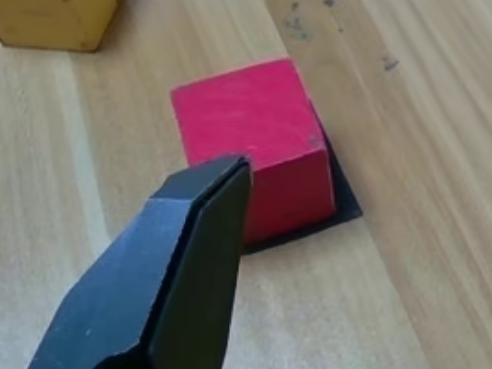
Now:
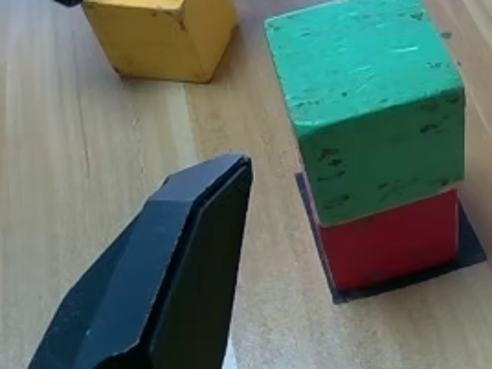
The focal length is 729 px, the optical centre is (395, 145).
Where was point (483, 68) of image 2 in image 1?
[363, 35]
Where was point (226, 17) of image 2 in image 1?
out of view
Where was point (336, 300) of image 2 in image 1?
hidden
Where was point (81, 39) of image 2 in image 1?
out of view
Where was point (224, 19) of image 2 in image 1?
out of view
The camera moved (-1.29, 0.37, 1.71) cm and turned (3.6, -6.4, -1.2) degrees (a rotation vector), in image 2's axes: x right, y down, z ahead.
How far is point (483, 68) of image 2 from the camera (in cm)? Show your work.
Same point in image 1: (363, 35)
Lens distortion: small
With the camera's turn undone = (363, 35) rotated by (-3.6, 6.4, 1.2) degrees = (446, 82)
Shift in x = 446 - 483 = -37 px
Pixels from centre = 446 - 395 = 51 px
Depth = (focal length × move right - pixels from centre × move ahead) / shift = (729 × (-1.29) - 51 × 1.71) / (-37) = (-940.41 - 87.21) / (-37) = -1027.62 / (-37) = 27.8 cm
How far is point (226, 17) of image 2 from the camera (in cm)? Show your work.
Same point in image 1: out of view, so can't triangulate
Depth ≈ 29.3 cm
